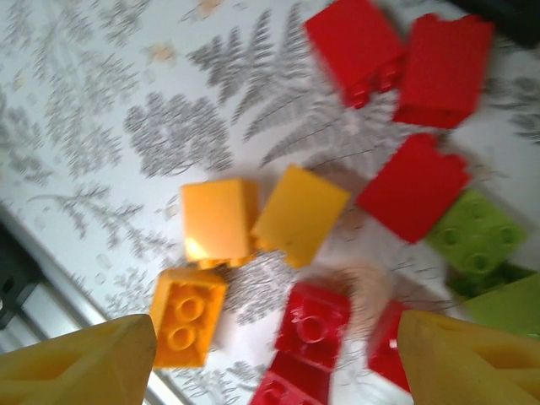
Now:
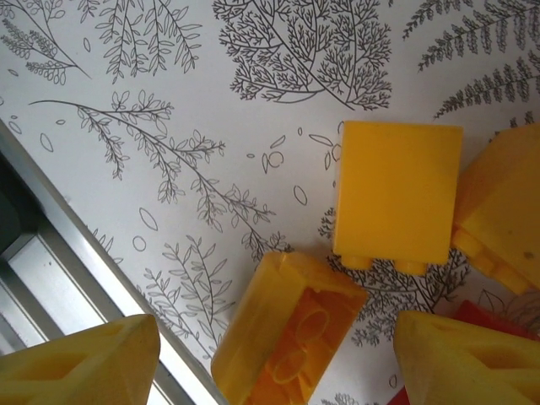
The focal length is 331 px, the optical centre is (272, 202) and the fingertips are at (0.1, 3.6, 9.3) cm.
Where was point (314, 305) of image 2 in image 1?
[186, 295]
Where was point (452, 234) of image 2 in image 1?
[252, 239]
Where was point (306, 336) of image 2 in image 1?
[187, 316]
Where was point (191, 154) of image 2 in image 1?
[124, 216]
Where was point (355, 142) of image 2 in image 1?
[187, 197]
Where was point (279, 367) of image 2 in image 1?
[173, 337]
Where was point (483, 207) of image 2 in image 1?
[260, 221]
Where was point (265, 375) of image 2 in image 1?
[164, 344]
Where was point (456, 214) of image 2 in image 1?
[250, 227]
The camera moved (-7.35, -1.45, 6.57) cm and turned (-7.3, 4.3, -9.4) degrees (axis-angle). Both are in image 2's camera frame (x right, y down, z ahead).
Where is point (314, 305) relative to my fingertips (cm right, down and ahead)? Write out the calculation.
Match in image 1: (186, 295)
Lens distortion: small
Corrected for the turn = (186, 295) rotated by (7.3, -4.3, 9.4) degrees = (151, 236)
Shift in x = 151 - 314 = -163 px
Pixels from centre = 151 - 272 = -121 px
Depth = (focal length × move right - pixels from centre × move ahead) / shift = (331 × (-7.35) - (-121) × 6.57) / (-163) = (-2432.85 - (-794.97)) / (-163) = -1637.88 / (-163) = 10.0 cm
Right of the camera = (x - centre x) × depth / focal length = (314 - 272) × 10.0 / 331 = 1.3 cm
Down from the camera = (y - centre y) × depth / focal length = (305 - 202) × 10.0 / 331 = 3.1 cm
From the fingertips = (right, down, depth) - fingertips = (1.3, 3.1, 10.0) - (0.1, 3.6, 9.3) = (1.2, -0.5, 0.7) cm
Is that point where the fingertips would close? maybe
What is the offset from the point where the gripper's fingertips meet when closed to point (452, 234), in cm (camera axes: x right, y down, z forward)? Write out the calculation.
Match in image 1: (252, 239)
Lens distortion: small
Corrected for the turn = (252, 239) rotated by (7.3, -4.3, 9.4) degrees = (225, 191)
Shift in x = 225 - 452 = -227 px
Pixels from centre = 225 - 272 = -47 px
Depth = (focal length × move right - pixels from centre × move ahead) / shift = (331 × (-7.35) - (-47) × 6.57) / (-227) = (-2432.85 - (-308.79)) / (-227) = -2124.06 / (-227) = 9.4 cm
Right of the camera = (x - centre x) × depth / focal length = (452 - 272) × 9.4 / 331 = 5.1 cm
Down from the camera = (y - centre y) × depth / focal length = (234 - 202) × 9.4 / 331 = 0.9 cm
From the fingertips = (right, down, depth) - fingertips = (5.1, 0.9, 9.4) - (0.1, 3.6, 9.3) = (5.0, -2.7, 0.1) cm
Is that point where the fingertips would close? no
